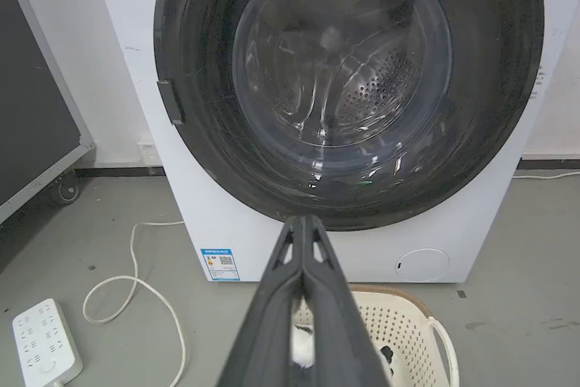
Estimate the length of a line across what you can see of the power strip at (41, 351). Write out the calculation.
Physical size ≈ 10.9 cm
Endpoints: (20, 360), (72, 340)
Apparent size = √((72 − 20)² + (360 − 340)²) = 56 px
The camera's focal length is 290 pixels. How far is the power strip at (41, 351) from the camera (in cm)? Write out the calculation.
Distance from the camera = focal length × physical size / apparent size = 290 × 10.9 / 56 = 56.4 cm
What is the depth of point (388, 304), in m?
0.524
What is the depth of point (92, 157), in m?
1.152
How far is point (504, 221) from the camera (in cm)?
86.0
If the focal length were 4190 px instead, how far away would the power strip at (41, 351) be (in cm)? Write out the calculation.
Distance from the camera = focal length × physical size / apparent size = 4190 × 10.9 / 56 = 815.6 cm
